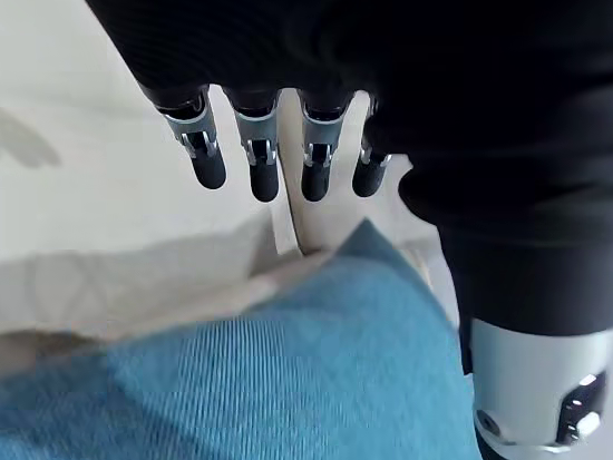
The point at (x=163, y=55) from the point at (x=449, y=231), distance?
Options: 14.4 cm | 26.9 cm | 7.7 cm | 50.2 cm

7.7 cm

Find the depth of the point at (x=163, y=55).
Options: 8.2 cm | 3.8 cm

8.2 cm

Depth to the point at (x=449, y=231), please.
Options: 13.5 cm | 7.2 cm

7.2 cm

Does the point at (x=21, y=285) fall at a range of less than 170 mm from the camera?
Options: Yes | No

No

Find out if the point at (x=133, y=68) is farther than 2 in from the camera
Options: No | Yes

Yes

